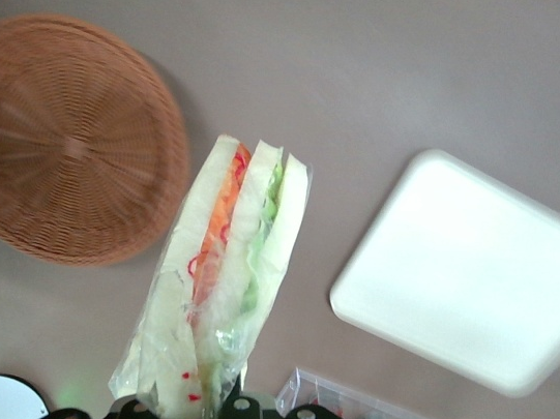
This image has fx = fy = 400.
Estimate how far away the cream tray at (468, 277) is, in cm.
57.7
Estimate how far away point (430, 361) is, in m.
0.611
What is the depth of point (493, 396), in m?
0.632
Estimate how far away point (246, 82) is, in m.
0.489
